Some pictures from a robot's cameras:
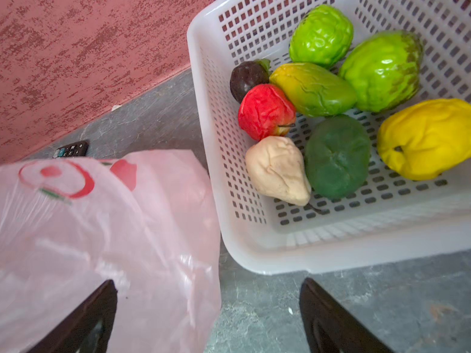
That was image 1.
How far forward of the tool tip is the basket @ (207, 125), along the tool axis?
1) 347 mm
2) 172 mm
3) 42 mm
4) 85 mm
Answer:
2) 172 mm
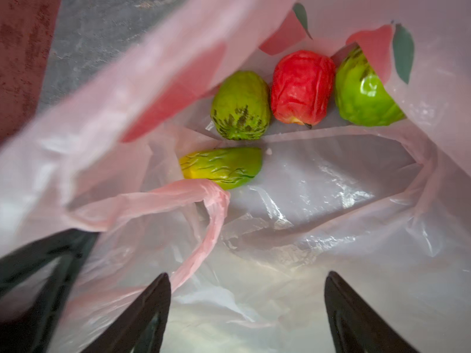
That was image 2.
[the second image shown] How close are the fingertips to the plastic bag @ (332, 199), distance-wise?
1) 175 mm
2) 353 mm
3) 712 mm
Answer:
1) 175 mm
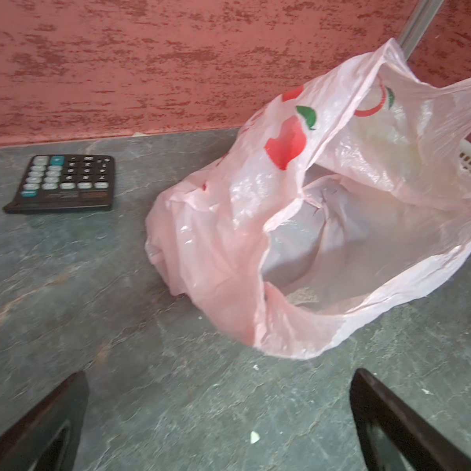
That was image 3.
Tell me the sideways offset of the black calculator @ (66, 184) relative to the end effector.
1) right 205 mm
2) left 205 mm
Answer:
2) left 205 mm
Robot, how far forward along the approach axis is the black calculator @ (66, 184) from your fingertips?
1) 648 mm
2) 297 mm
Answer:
2) 297 mm
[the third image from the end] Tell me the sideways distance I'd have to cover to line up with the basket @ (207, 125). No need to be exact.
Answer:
Right 5 mm.
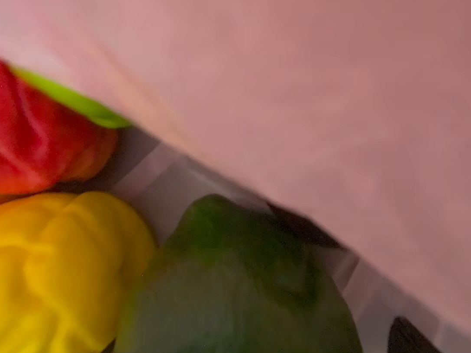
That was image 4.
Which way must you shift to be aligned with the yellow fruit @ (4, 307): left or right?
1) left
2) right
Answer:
1) left
